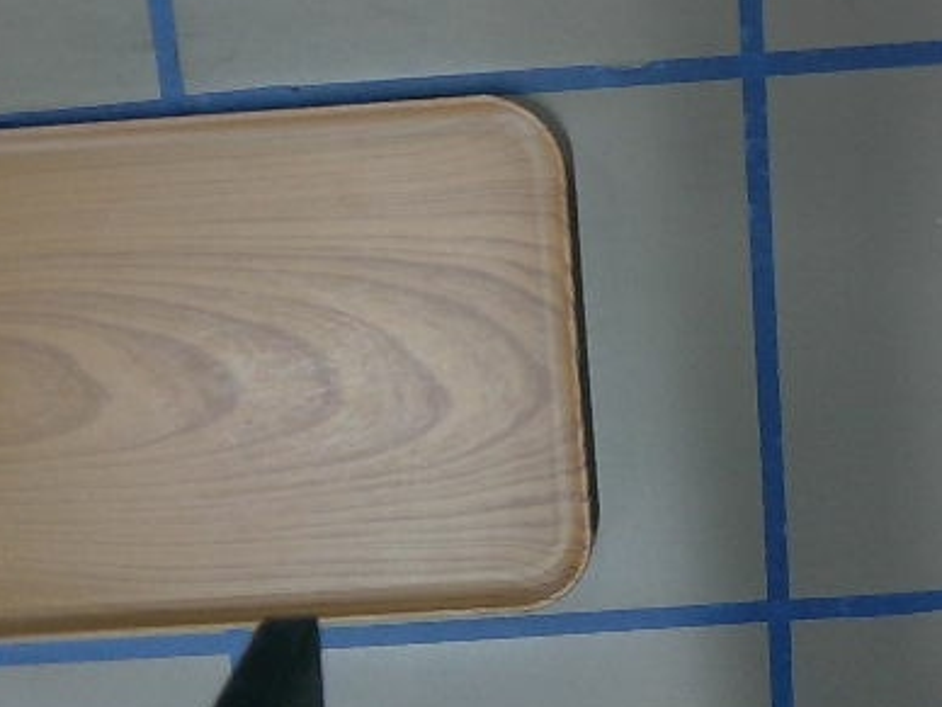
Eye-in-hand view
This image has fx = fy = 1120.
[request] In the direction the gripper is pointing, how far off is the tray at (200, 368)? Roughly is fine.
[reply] 13 in ahead.
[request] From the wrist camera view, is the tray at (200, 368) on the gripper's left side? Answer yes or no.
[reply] yes
